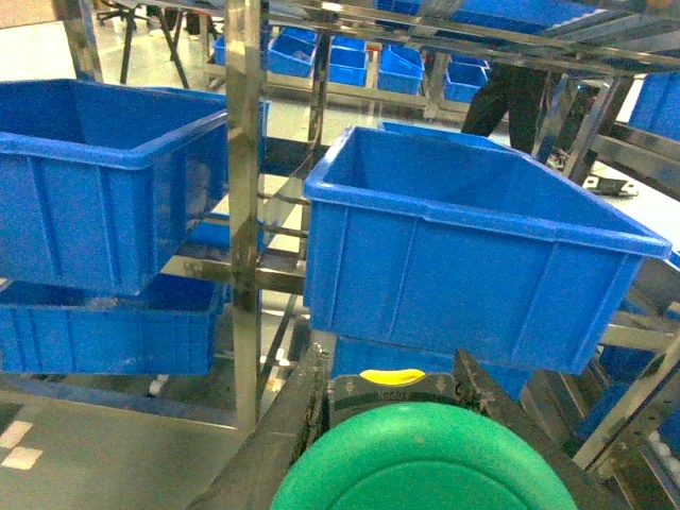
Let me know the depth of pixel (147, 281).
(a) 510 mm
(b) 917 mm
(a) 510 mm

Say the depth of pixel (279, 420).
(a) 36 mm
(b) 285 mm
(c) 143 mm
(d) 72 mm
(d) 72 mm

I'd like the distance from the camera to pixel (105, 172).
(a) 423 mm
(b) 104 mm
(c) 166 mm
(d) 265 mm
(a) 423 mm

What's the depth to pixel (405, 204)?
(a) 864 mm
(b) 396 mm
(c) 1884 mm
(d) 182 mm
(b) 396 mm

